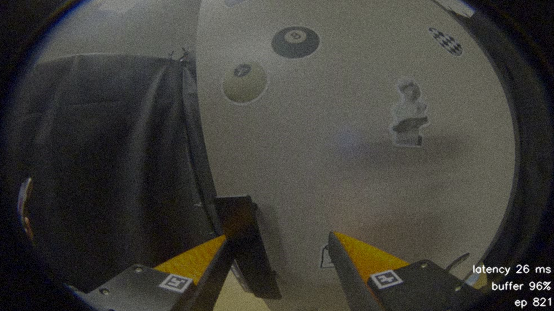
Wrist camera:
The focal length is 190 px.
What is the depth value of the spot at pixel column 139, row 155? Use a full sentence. The spot at pixel column 139, row 155 sits 39.4 cm from the camera.
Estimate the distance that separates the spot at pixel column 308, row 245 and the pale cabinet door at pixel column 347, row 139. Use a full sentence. The Euclidean distance from the spot at pixel column 308, row 245 to the pale cabinet door at pixel column 347, row 139 measures 11.9 cm.
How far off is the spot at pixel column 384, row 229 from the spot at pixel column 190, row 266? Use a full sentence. The distance from the spot at pixel column 190, row 266 to the spot at pixel column 384, row 229 is 16.2 cm.
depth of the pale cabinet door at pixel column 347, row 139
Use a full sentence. The pale cabinet door at pixel column 347, row 139 sits 14.4 cm from the camera.
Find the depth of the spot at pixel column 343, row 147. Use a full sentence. The range from the camera to the spot at pixel column 343, row 147 is 14.5 cm.
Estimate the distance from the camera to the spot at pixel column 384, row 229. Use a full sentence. The distance between the camera and the spot at pixel column 384, row 229 comes out to 13.6 cm.
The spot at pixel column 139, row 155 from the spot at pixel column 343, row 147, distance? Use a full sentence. A string stretched from the spot at pixel column 139, row 155 to the spot at pixel column 343, row 147 would measure 49.1 cm.
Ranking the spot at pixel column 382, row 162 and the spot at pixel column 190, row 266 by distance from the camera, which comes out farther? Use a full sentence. Between the spot at pixel column 190, row 266 and the spot at pixel column 382, row 162, the one that lies farther from the camera is the spot at pixel column 382, row 162.
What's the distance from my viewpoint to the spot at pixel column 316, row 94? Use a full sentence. Measured from the camera, the spot at pixel column 316, row 94 is 14.8 cm away.
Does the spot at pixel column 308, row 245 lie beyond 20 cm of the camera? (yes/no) No
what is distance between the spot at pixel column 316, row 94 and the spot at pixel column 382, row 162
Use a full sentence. The spot at pixel column 316, row 94 and the spot at pixel column 382, row 162 are 8.6 cm apart.
